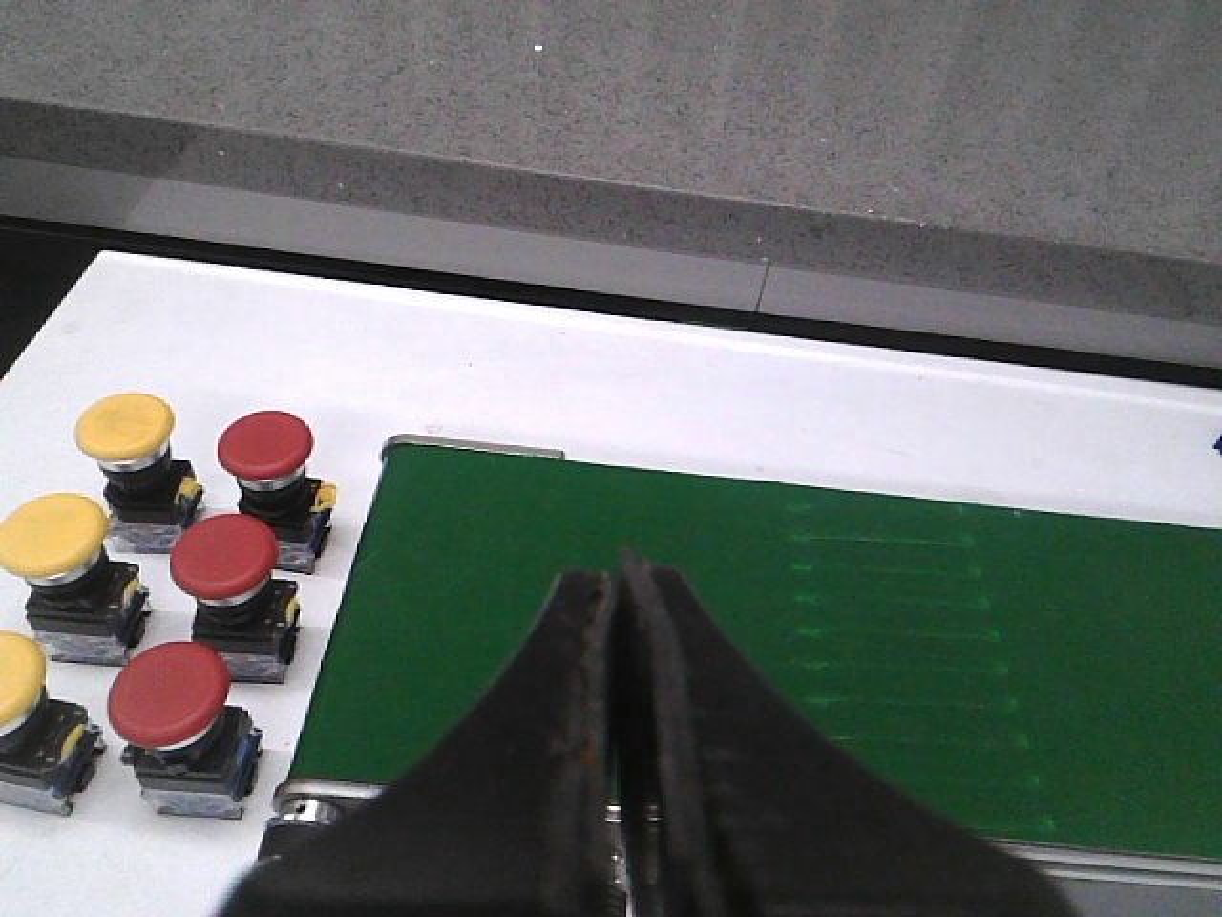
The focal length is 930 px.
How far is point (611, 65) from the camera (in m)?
0.62
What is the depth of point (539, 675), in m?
0.09
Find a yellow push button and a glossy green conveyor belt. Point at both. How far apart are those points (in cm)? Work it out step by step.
Yellow push button: at (23, 663), depth ≈ 32.1 cm
Glossy green conveyor belt: at (1016, 663), depth ≈ 36.4 cm
Gap across the image ≈ 35.6 cm
Depth gap = 36.4 - 32.1 = 4.3 cm
Total distance = √(gap across the image² + depth gap²) = √(35.6² + 4.3²) = 35.9 cm
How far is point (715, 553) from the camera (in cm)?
38.7
